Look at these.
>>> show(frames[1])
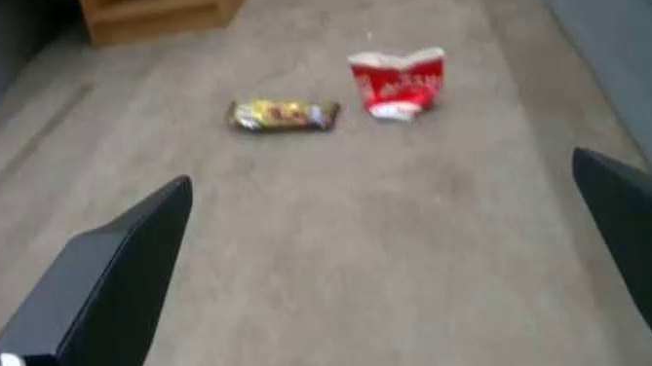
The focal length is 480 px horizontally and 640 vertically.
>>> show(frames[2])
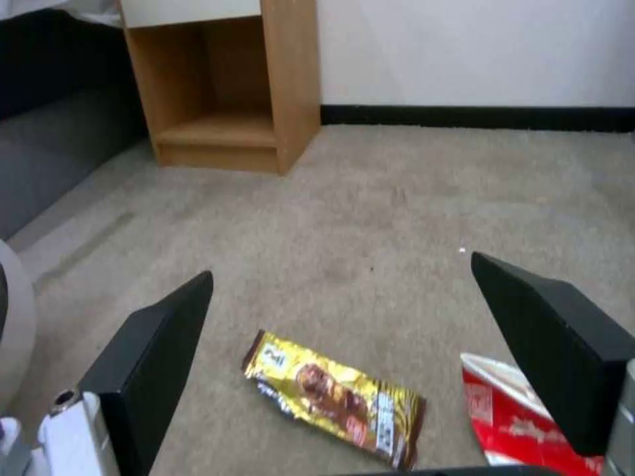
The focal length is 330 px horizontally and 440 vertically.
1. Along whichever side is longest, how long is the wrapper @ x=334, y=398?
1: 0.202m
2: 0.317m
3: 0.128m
1
